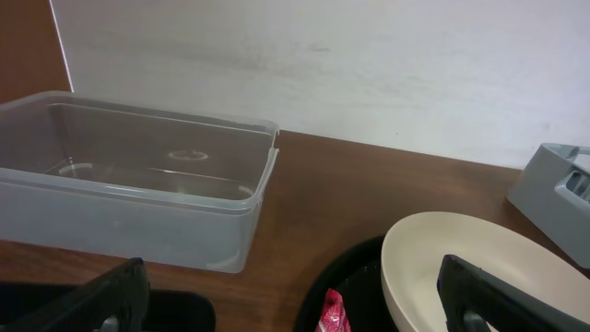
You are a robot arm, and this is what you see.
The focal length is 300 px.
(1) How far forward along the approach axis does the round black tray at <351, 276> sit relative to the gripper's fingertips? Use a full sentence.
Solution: The gripper's remaining advance to be level with the round black tray at <351, 276> is 15.7 cm.
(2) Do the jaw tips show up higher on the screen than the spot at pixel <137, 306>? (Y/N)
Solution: Y.
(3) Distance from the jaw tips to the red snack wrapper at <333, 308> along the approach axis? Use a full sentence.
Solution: The remaining forward travel before the fingers are even with the red snack wrapper at <333, 308> is 9.8 cm.
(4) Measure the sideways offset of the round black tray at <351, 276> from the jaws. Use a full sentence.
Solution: The left/right displacement of the round black tray at <351, 276> relative to the tool tip is 5.8 cm to the right.
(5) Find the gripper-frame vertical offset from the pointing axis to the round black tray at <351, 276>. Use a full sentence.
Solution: The up/down offset of the round black tray at <351, 276> from the tool axis, in the tool frame, is 16.6 cm down.
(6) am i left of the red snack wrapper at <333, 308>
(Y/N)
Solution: Y
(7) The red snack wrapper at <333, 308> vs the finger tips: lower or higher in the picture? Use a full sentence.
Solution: In the picture, the red snack wrapper at <333, 308> appears lower than the finger tips.
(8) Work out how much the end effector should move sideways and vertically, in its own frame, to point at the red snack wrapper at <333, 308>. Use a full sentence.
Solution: In the tool frame, pointing the fingers straight at the red snack wrapper at <333, 308> calls for a shift of 3.1 cm to the right and 14.0 cm down.
